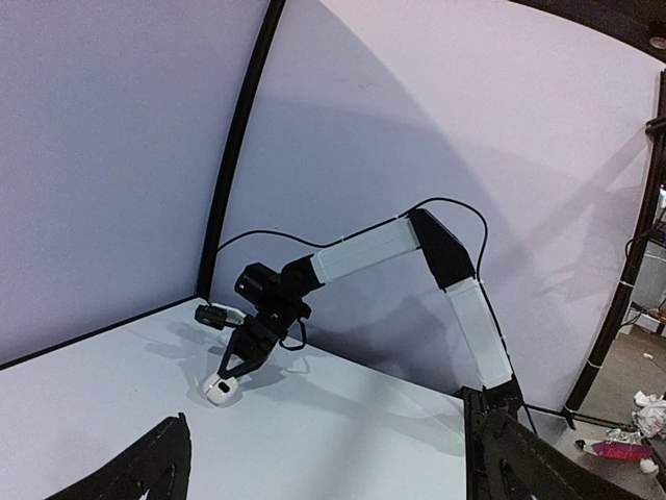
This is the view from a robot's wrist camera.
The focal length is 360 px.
camera range to the point at x=510, y=157 (centimeters) ... 69.2
est. distance the point at x=186, y=18 to the point at x=373, y=361 (centimeters) ... 88.0
the point at x=373, y=361 depth (from camera) (centimeters) ... 84.5
lens-to-point at x=425, y=22 distance (centimeters) ... 70.7
the point at x=441, y=121 camera depth (centimeters) ... 73.0
the point at x=510, y=157 to the point at x=129, y=123 dist (centimeters) ... 77.6
the point at x=129, y=123 z distance from camera (centimeters) ... 56.1
the point at x=425, y=22–the point at x=449, y=414 distance (centimeters) ... 87.6
